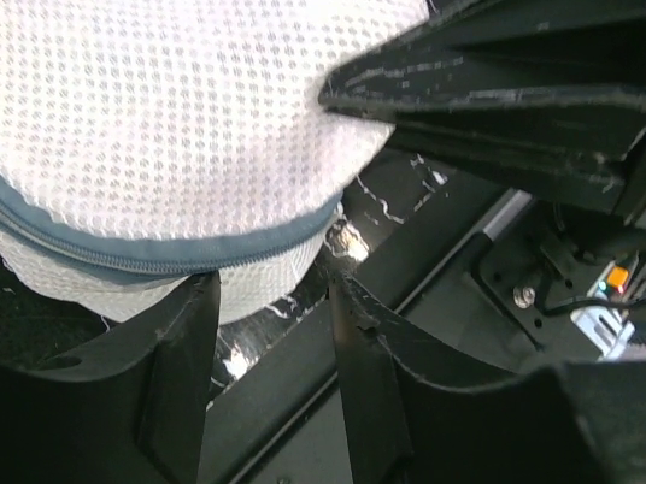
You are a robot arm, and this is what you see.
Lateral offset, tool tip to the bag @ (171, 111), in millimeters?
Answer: left: 31 millimeters
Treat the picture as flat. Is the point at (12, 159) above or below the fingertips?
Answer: above
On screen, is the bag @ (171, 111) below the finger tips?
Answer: no
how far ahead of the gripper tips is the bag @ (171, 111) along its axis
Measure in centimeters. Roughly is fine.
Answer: 4 centimeters
